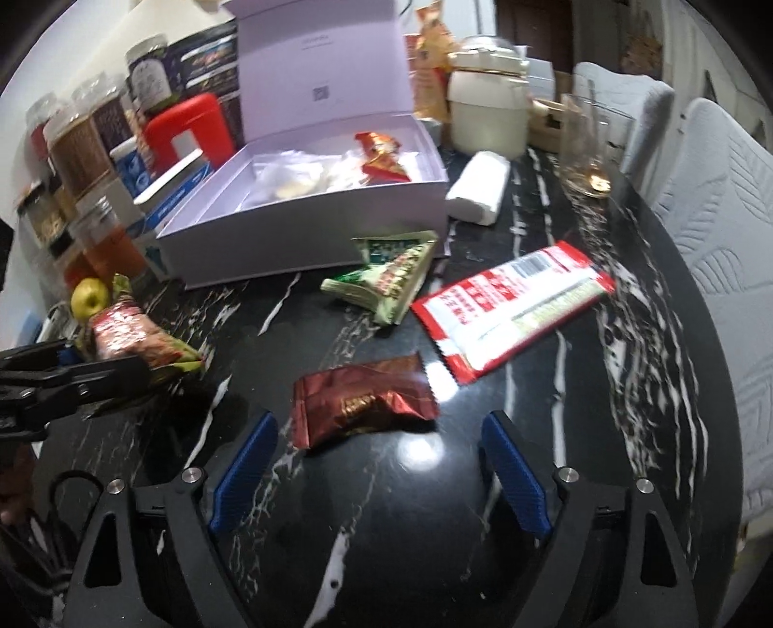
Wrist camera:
After rotating the photo 90 degrees counterclockwise, is the dark red foil packet located at (358, 397) lower or higher than the long red-and-white packet located at (489, 315)? Answer: lower
If you listed the objects in the order a Hebrew reader scans a line, which comes first, the dark red foil packet located at (358, 397) or the long red-and-white packet located at (489, 315)? Answer: the long red-and-white packet
